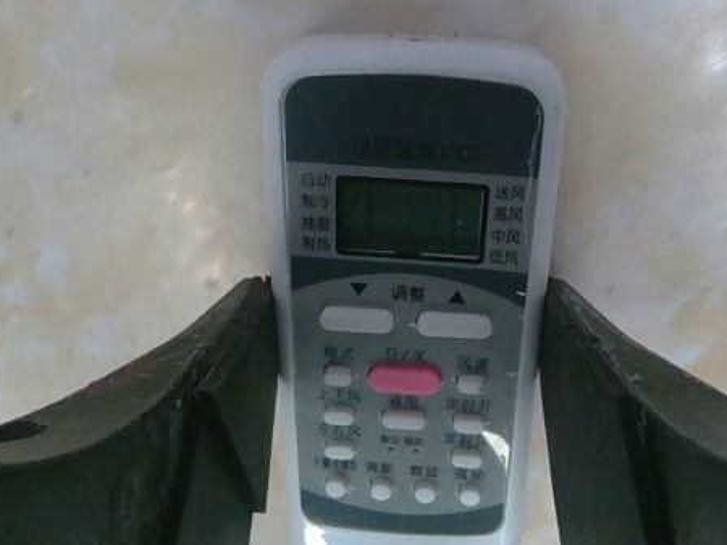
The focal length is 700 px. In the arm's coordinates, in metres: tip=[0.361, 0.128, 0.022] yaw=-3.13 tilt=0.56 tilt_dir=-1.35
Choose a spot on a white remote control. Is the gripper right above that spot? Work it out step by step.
White remote control: pixel (414, 225)
Going straight down, the gripper lands at: (409, 293)
Gap right in the picture ≈ 0.003 m
Gap up in the picture ≈ 0.021 m
Picture right, in the arm's axes = (cos(yaw), sin(yaw)) = (cos(-3.13), sin(-3.13)) = (-1.000, -0.012)
Picture up, in the arm's axes = (-sin(yaw), cos(yaw)) = (0.012, -1.000)
Move = gap right · picture right + gap up · picture up = 0.003 · (-1.000, -0.012) + 0.021 · (0.012, -1.000) = (-0.003, -0.021) m
Target = tip + move = (0.361, 0.128) + (-0.003, -0.021) = (0.358, 0.107) m
Distance to move = √((-0.003)² + (-0.021)²) = 0.021 m
Lined up (within 0.02 m)? 0.021 ≥ 0.02, so no
